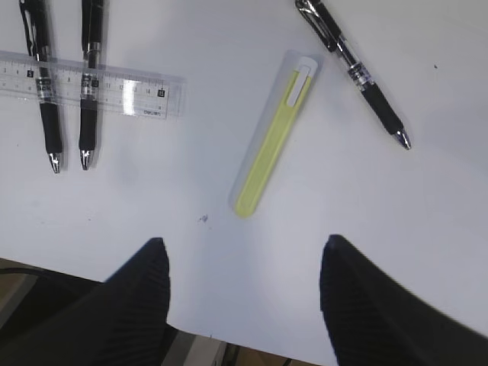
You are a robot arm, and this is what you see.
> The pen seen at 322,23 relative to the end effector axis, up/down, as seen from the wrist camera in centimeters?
5.7 cm up in the tool frame.
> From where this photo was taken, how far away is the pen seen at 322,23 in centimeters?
I'd estimate 26.5 cm.
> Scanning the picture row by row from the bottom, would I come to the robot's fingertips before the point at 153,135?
Yes.
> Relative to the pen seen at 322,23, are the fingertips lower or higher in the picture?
The fingertips are lower in the picture.
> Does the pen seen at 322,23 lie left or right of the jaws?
Right, I think.
